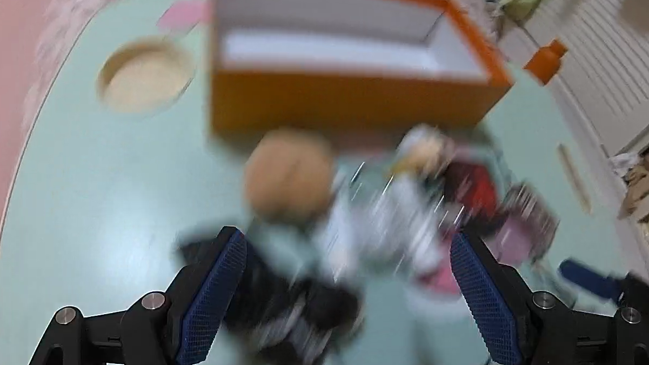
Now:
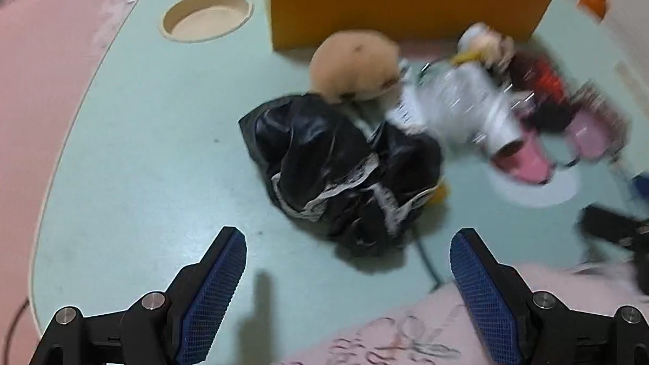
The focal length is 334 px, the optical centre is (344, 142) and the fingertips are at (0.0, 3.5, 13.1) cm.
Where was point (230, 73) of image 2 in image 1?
[164, 162]
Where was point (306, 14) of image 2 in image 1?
[247, 105]
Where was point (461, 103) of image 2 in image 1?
[390, 226]
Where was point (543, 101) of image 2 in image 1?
[472, 215]
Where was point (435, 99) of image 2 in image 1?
[364, 225]
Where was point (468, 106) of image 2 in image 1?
[397, 227]
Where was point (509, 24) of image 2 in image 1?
[456, 115]
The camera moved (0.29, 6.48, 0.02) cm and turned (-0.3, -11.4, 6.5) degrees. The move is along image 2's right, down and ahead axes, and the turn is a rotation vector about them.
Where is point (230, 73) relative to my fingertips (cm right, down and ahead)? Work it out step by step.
Match in image 1: (164, 162)
Lens distortion: too large to triangulate
Depth by eye ≈ 20.1 cm
Right of the camera ≈ -7.3 cm
Down from the camera ≈ -4.4 cm
From the fingertips = (right, down, depth) − fingertips = (-7.3, -4.4, 20.1) − (0.0, 3.5, 13.1) = (-7.3, -7.9, 7.0) cm
Between the fingers? no
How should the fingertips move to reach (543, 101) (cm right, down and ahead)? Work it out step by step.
Match in image 1: (472, 215)
Lens distortion: too large to triangulate
Depth by eye ≈ 18.9 cm
Right of the camera ≈ 13.0 cm
Down from the camera ≈ -2.7 cm
From the fingertips = (right, down, depth) − fingertips = (13.0, -2.7, 18.9) − (0.0, 3.5, 13.1) = (13.0, -6.2, 5.8) cm
Between the fingers? no
